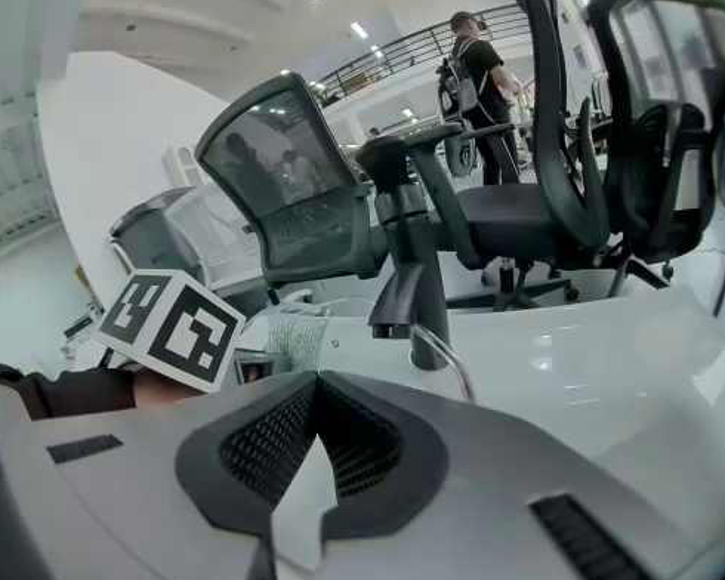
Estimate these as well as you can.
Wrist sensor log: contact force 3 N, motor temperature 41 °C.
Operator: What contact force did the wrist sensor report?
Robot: 3 N
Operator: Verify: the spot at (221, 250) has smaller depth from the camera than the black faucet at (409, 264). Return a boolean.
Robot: False
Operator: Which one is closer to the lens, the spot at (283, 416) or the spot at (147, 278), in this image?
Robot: spot at (283, 416)
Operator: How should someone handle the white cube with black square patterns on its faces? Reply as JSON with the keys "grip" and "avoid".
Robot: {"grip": "hold it gently by its edges", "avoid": "covering or scratching the printed patterns"}
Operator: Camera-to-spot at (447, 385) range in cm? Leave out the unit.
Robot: 21.3
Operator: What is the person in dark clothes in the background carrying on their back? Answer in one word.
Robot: Backpack
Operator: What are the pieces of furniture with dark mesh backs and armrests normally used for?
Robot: They are used for sitting on, usually while working at a desk.
